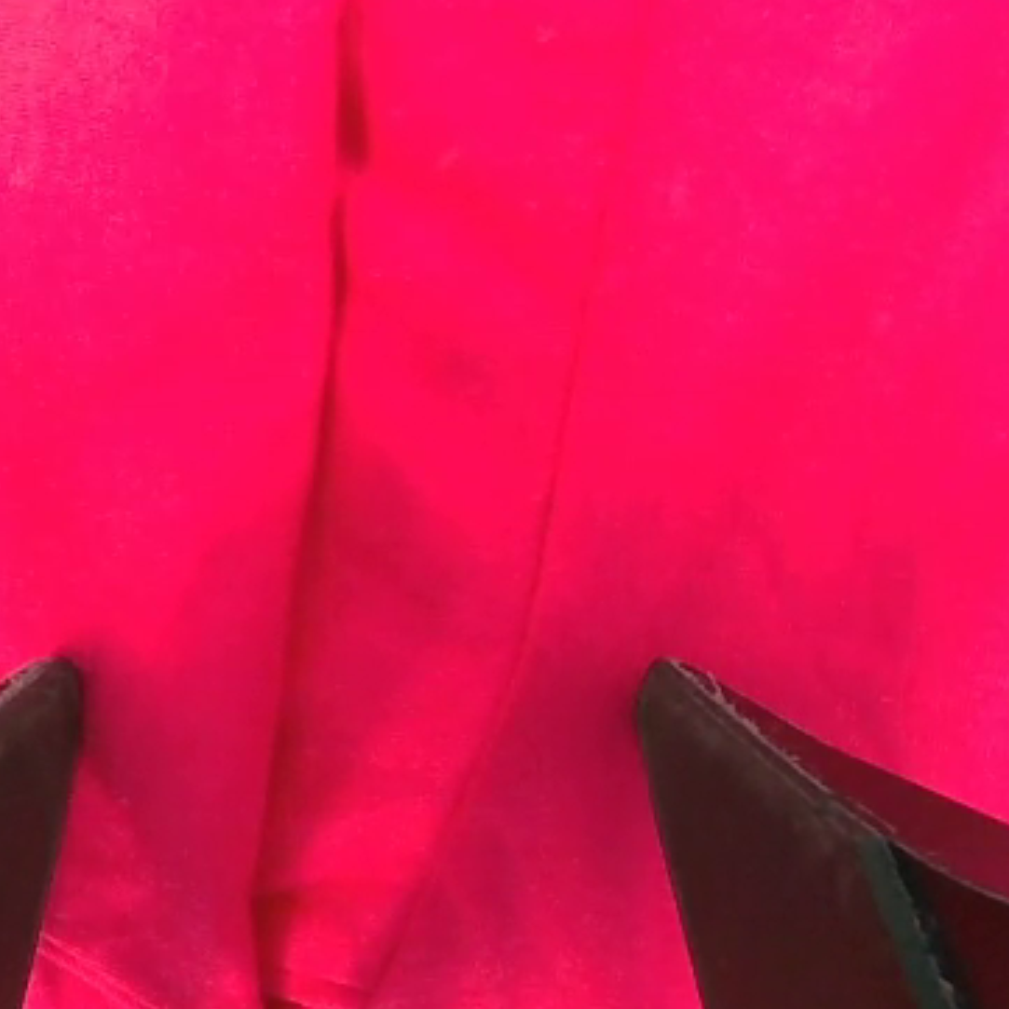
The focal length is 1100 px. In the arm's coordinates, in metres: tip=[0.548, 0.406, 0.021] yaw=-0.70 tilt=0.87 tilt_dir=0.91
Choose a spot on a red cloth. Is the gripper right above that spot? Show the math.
Red cloth: pixel (367, 308)
Where the gripper would land: (356, 688)
Offset right in the image ≈ 0.004 m
Offset up in the image ≈ 0.050 m
Image right, in the arm's axes = (cos(yaw), sin(yaw)) = (cos(-0.70), sin(-0.70)) = (0.765, -0.644)
Image up, in the arm's axes = (-sin(yaw), cos(yaw)) = (0.644, 0.765)
Move = offset right × image right + offset up × image up = 0.004 × (0.765, -0.644) + 0.050 × (0.644, 0.765) = (0.035, 0.036) m
New position = tip + move = (0.548, 0.406) + (0.035, 0.036) = (0.583, 0.442) m
Distance to move = √(0.035² + 0.036²) = 0.050 m
Lined up (within 0.02 m)? 0.050 ≥ 0.02, so no
